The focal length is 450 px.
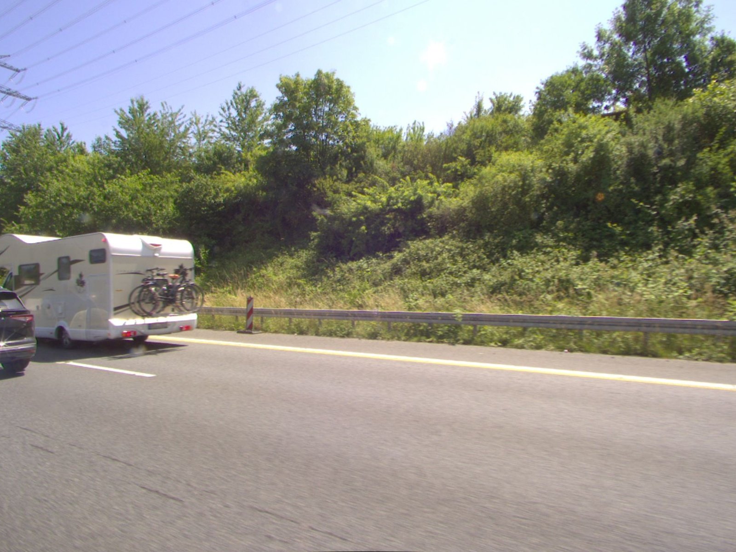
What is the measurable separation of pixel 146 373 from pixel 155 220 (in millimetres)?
20773

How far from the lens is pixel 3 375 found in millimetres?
7830

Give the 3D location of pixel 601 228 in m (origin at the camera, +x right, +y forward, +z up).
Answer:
(8.04, 15.62, 1.58)

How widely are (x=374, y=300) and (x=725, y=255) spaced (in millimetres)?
10447

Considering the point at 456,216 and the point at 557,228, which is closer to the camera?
the point at 557,228

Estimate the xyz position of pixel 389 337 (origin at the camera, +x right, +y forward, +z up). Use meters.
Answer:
(0.63, 13.24, -1.75)

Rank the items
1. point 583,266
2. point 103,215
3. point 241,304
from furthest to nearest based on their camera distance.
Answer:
point 103,215 > point 241,304 > point 583,266

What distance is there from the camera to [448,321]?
12707 millimetres

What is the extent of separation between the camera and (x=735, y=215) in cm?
1290

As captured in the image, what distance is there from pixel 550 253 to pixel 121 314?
13.4 metres

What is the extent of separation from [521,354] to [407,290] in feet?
22.2

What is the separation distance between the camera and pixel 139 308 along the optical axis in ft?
34.0

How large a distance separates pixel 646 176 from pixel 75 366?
17338 millimetres

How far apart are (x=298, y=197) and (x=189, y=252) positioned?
1535cm

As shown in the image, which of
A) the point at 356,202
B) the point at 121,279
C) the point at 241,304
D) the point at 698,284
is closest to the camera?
the point at 121,279

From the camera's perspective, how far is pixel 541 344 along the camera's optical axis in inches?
434

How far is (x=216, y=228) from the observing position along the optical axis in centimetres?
2766

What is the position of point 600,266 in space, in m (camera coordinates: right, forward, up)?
(7.04, 13.71, 0.28)

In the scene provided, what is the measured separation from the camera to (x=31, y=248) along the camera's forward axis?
12304 millimetres

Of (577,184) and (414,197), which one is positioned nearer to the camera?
(577,184)

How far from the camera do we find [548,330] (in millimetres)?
11561

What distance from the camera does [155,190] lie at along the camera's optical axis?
26947 mm
